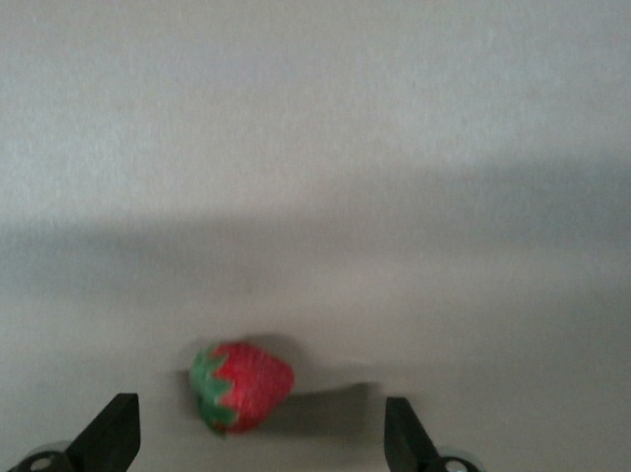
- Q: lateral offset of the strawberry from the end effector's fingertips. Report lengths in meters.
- 0.006 m to the left.
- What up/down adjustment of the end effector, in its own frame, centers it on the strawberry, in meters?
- 0.026 m up.
